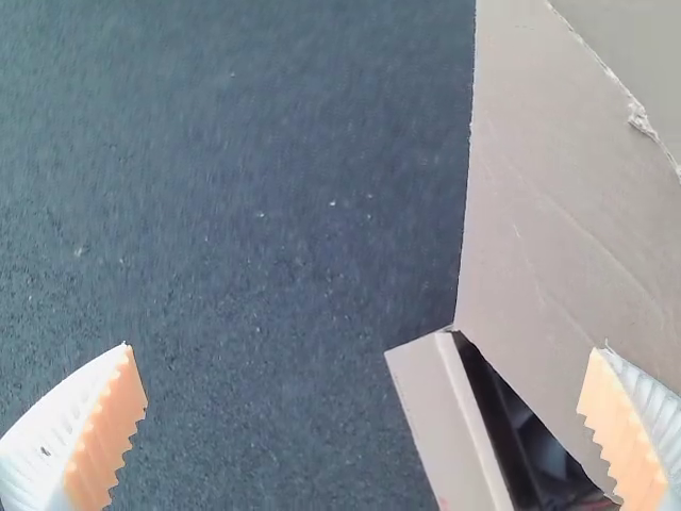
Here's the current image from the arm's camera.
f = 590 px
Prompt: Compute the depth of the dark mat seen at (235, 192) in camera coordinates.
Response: Its depth is about 27.8 centimeters.

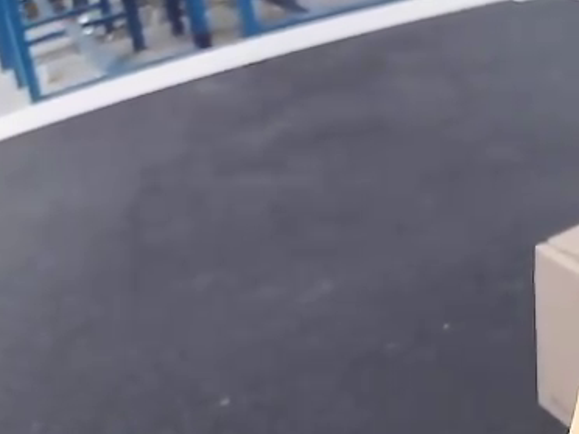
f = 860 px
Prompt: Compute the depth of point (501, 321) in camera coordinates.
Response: Its depth is about 46.6 centimeters.

